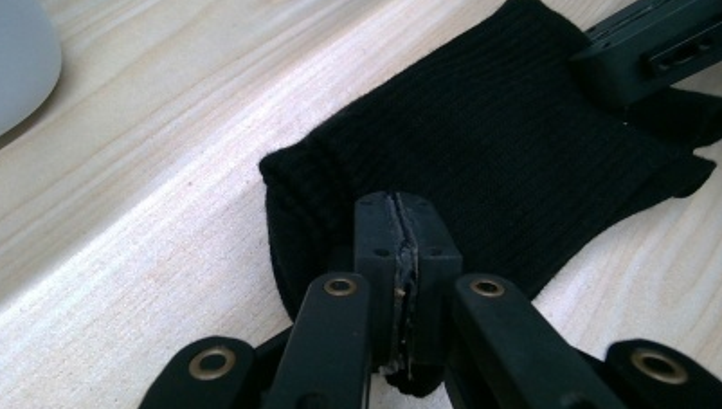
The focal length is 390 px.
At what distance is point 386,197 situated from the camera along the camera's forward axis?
97mm

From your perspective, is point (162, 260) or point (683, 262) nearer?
point (162, 260)

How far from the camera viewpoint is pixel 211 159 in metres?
0.127

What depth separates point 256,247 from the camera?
118 mm

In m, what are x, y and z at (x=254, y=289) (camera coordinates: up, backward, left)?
(-0.025, -0.114, 0.031)

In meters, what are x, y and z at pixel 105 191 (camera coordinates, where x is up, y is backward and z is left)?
(0.004, -0.119, 0.079)

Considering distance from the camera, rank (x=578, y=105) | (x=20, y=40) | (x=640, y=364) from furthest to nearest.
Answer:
(x=578, y=105) → (x=20, y=40) → (x=640, y=364)

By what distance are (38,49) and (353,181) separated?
0.335 ft

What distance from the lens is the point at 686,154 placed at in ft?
0.419

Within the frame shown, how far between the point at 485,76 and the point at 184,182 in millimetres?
104

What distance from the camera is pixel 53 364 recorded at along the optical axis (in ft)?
0.329

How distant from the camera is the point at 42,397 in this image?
97 mm

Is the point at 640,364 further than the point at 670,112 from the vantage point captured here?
No

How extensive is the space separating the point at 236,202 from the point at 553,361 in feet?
0.323

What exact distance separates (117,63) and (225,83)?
3.8 cm

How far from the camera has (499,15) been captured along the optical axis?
0.136 meters

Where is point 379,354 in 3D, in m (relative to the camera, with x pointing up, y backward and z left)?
(-0.029, -0.075, -0.003)

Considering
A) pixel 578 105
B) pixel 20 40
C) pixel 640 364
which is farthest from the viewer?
pixel 578 105

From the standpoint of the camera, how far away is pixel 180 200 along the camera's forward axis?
0.397ft

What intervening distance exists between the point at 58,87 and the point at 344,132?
103mm

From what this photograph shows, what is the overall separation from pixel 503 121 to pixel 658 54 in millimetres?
51

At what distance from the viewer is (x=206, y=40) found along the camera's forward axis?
0.475 feet
